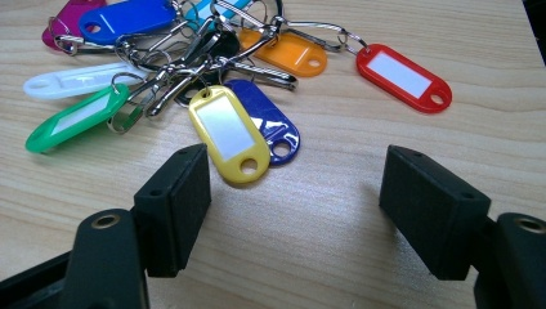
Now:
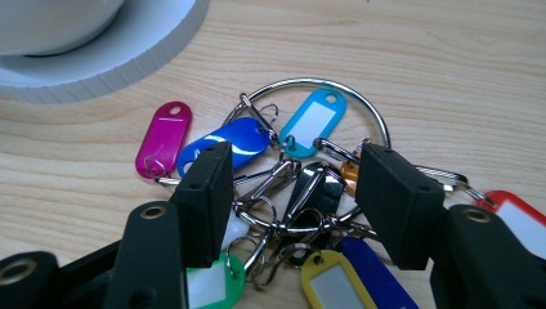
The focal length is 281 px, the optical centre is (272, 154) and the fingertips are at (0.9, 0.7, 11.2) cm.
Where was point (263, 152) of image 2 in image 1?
[167, 24]
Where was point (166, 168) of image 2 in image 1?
[71, 31]
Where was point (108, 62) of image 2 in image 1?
out of view
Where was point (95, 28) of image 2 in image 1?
out of view
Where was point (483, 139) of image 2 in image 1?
[371, 18]
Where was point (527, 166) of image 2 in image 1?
[404, 34]
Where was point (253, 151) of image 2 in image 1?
[157, 21]
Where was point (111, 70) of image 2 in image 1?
out of view
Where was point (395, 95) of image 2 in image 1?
out of view
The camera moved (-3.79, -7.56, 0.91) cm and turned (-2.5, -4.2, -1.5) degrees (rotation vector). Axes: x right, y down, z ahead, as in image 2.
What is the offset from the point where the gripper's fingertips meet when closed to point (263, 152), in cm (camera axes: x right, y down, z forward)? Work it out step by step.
In image 1: (167, 24)
Lens distortion: small
Corrected for the turn = (167, 24) rotated by (2.5, 4.2, 1.5) degrees = (191, 10)
Parallax in y = 10 - 152 = -142 px
Pixels from centre = 10 - 154 = -144 px
Depth = (focal length * move down - pixels from centre * move ahead) / parallax = (281 * (-7.56) - (-144) * 0.91) / (-142) = (-2124.36 - (-131.04)) / (-142) = -1993.32 / (-142) = 14.0 cm
Right of the camera = (x - centre x) * depth / focal length = (263 - 272) * 14.0 / 281 = -0.4 cm
Down from the camera = (y - centre y) * depth / focal length = (152 - 154) * 14.0 / 281 = -0.1 cm
From the fingertips = (right, down, depth) - fingertips = (-0.4, -0.1, 14.0) - (0.9, 0.7, 11.2) = (-1.3, -0.8, 2.8) cm
Would the fingertips close on that exact spot? no
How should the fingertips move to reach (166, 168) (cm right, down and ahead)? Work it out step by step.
In image 1: (71, 31)
Lens distortion: small
Corrected for the turn = (71, 31) rotated by (2.5, 4.2, 1.5) degrees = (100, 18)
Parallax in y = 18 - 168 = -150 px
Pixels from centre = 18 - 154 = -136 px
Depth = (focal length * move down - pixels from centre * move ahead) / parallax = (281 * (-7.56) - (-136) * 0.91) / (-150) = (-2124.36 - (-123.76)) / (-150) = -2000.6 / (-150) = 13.3 cm
Right of the camera = (x - centre x) * depth / focal length = (166 - 272) * 13.3 / 281 = -5.0 cm
Down from the camera = (y - centre y) * depth / focal length = (168 - 154) * 13.3 / 281 = 0.7 cm
From the fingertips = (right, down, depth) - fingertips = (-5.0, 0.7, 13.3) - (0.9, 0.7, 11.2) = (-5.9, 0.0, 2.1) cm
Would the fingertips close on that exact spot? no
